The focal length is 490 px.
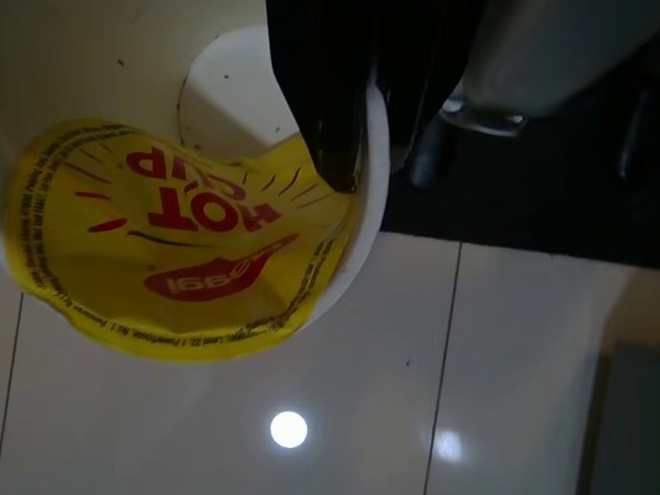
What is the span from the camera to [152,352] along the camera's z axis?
8.1cm

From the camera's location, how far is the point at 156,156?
0.141 meters

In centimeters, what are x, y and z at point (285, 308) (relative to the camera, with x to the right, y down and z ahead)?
(-0.8, 1.1, 8.8)

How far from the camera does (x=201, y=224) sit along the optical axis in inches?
5.14

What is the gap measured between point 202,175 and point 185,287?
0.055m

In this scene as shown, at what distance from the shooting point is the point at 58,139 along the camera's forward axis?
12.3 cm

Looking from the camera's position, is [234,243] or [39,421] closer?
[234,243]

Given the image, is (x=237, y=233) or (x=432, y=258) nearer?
(x=237, y=233)

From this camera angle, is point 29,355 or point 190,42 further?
point 29,355

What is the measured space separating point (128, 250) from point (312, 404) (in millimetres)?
594

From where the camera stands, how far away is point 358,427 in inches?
26.28

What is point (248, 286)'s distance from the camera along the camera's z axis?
10.3 centimetres

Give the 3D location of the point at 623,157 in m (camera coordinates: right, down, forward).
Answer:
(0.377, -0.116, 0.643)

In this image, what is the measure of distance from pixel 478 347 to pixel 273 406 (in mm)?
287

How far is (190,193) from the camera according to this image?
138 mm

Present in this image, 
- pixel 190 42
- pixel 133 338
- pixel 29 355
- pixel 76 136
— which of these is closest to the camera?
pixel 133 338

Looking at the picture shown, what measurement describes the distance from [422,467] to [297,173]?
2.021ft

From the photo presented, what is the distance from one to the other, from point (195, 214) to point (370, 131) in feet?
0.236

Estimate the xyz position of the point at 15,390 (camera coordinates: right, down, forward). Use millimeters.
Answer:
(-424, 193, 641)

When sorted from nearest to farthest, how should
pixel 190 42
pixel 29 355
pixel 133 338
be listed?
pixel 133 338
pixel 190 42
pixel 29 355

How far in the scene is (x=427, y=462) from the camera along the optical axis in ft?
2.198

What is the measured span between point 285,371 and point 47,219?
58.7cm

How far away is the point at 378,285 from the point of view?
0.663 metres
